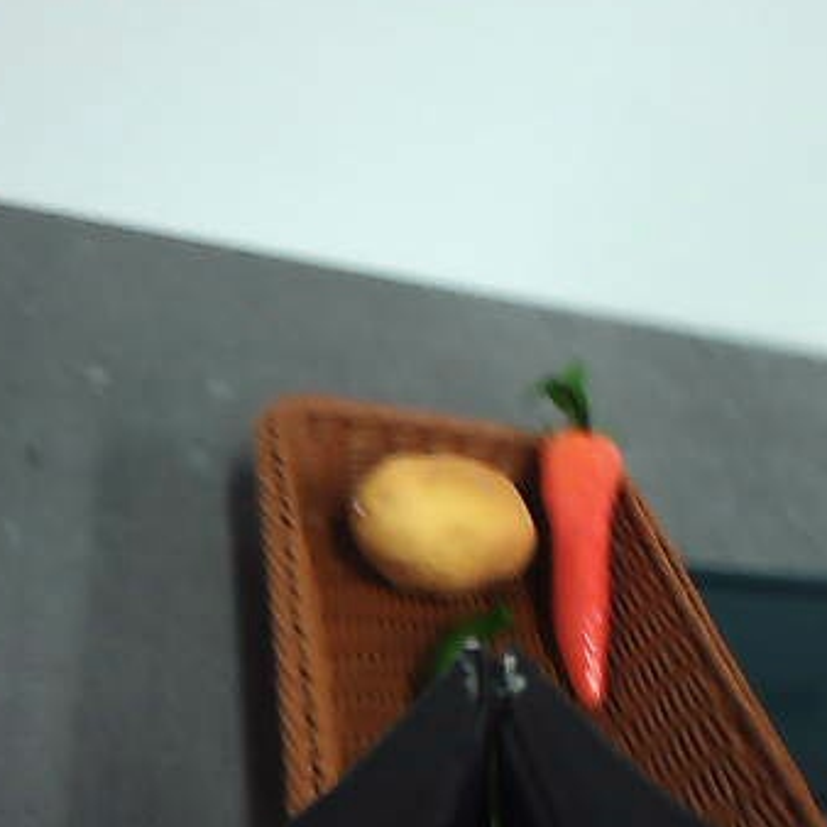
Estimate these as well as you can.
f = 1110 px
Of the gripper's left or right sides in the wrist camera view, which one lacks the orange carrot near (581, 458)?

left

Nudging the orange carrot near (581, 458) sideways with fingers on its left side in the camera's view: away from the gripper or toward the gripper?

away from the gripper

